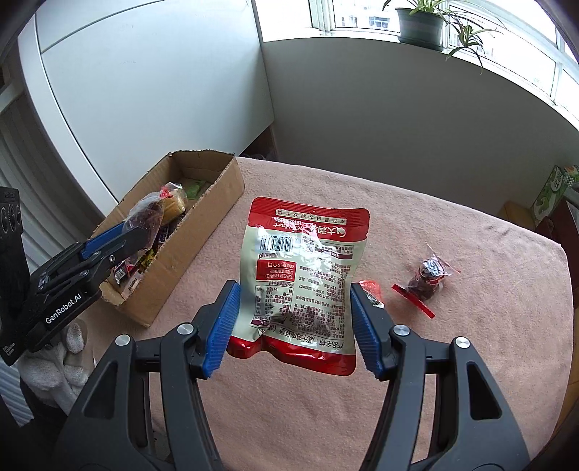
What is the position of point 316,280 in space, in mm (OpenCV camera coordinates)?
(14, 27, 114)

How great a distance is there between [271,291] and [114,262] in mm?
119

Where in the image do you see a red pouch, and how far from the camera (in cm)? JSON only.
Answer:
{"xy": [307, 275], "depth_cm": 11.6}

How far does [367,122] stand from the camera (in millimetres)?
645

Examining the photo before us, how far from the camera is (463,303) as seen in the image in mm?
187

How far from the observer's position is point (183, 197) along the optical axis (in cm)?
28.3

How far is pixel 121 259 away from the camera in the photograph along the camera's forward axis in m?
0.129

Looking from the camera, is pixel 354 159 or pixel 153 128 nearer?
pixel 153 128

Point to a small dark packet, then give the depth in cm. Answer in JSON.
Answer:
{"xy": [428, 276], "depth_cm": 18.5}

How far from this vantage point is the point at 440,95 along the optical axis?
456 mm

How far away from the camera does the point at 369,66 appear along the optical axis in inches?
19.59

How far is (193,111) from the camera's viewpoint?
0.446 metres

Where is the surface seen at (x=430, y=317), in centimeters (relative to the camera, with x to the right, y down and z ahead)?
(14.0, 8.8, 17.7)

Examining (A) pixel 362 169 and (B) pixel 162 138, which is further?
(A) pixel 362 169

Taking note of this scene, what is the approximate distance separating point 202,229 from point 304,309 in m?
0.209

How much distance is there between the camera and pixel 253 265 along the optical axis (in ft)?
0.391

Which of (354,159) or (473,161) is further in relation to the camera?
(354,159)

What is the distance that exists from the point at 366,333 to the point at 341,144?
77.4 cm

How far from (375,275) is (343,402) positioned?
14.0 cm
